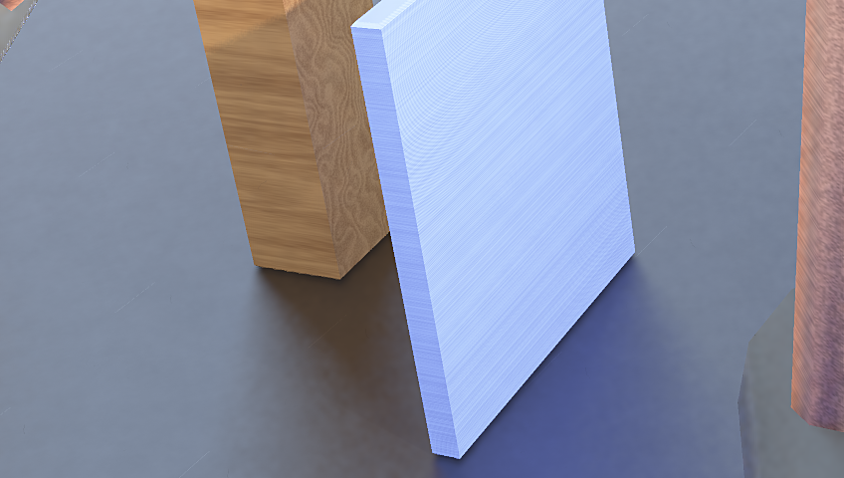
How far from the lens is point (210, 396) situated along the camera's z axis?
241.3 centimetres

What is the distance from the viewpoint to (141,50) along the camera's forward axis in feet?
11.008

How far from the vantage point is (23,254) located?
2800 millimetres

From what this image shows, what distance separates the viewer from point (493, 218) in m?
2.214

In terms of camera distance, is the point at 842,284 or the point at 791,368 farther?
the point at 791,368

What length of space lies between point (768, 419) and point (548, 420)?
1718mm

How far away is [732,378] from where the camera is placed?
7.461 ft

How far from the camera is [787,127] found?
276.5 cm

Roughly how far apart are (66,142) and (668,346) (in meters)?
1.129

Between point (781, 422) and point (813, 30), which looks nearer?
point (813, 30)

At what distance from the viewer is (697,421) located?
221.5 cm

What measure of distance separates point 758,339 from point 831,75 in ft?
0.423

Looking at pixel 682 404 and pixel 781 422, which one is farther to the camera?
pixel 682 404

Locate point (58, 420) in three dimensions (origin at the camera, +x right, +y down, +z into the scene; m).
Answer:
(-0.426, 0.213, 2.420)

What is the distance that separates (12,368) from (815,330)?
2122 millimetres

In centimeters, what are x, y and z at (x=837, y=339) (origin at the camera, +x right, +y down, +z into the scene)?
(10.1, 2.4, 50.3)

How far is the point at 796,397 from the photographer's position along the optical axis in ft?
1.750

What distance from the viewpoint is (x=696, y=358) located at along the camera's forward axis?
2.319 m

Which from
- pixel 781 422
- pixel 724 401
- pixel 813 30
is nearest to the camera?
pixel 813 30

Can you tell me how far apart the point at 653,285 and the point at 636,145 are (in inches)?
14.43

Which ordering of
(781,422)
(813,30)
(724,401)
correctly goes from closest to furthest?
(813,30) → (781,422) → (724,401)

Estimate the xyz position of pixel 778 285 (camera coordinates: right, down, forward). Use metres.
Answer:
(0.419, 0.054, 2.426)

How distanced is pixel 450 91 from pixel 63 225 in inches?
36.51
